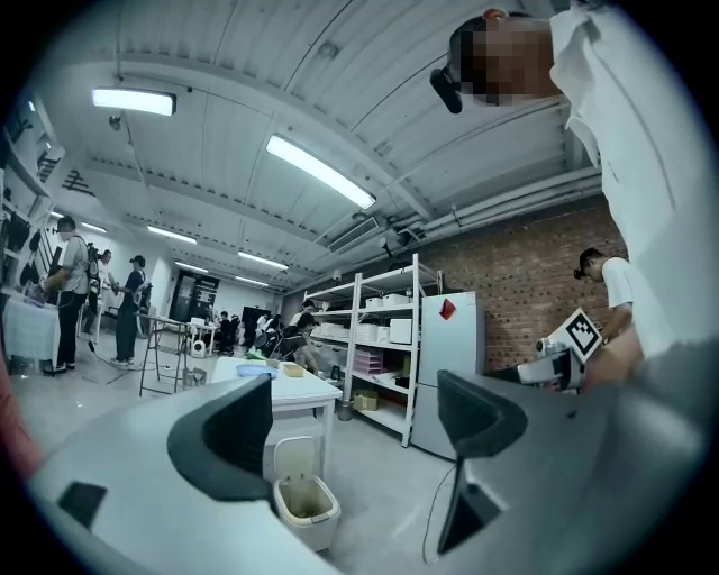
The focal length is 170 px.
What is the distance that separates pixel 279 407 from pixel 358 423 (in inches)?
64.76

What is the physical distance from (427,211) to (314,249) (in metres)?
2.710

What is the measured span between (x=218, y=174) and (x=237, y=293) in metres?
4.379

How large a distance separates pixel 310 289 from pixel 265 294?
5.592ft

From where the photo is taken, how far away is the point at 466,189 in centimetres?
179.2

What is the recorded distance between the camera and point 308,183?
6.751ft

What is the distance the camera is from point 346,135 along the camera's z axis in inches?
50.17

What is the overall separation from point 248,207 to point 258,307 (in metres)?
4.024

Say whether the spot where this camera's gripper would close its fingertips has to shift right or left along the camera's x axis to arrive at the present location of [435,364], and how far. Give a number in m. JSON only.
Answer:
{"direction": "right", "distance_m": 0.716}

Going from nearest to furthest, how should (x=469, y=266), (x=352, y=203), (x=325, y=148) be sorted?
1. (x=325, y=148)
2. (x=469, y=266)
3. (x=352, y=203)

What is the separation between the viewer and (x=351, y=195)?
1722 mm

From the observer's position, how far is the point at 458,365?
49.57 inches

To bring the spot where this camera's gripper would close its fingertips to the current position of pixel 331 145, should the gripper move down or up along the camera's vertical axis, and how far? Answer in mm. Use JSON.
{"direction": "up", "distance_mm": 1612}

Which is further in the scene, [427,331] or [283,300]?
[283,300]

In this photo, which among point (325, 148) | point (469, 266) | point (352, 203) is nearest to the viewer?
point (325, 148)

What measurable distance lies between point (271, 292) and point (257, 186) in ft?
14.426

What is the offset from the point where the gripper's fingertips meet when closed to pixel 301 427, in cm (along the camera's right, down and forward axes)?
(-30.6, 68.3, 62.2)

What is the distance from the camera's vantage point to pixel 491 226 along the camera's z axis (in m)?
1.803

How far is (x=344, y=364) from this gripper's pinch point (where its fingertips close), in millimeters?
2475

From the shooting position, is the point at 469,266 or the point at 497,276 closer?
the point at 497,276

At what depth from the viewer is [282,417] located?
796 millimetres

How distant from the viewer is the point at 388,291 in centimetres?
287.4

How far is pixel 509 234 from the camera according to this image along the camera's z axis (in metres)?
1.607

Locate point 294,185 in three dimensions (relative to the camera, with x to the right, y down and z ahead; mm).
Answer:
(-881, -1466, 2087)

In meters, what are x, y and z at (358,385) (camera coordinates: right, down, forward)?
(0.021, 1.436, 2.329)

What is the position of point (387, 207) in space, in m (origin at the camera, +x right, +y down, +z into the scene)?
(0.442, -1.243, 2.376)

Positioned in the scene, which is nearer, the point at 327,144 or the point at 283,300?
the point at 327,144
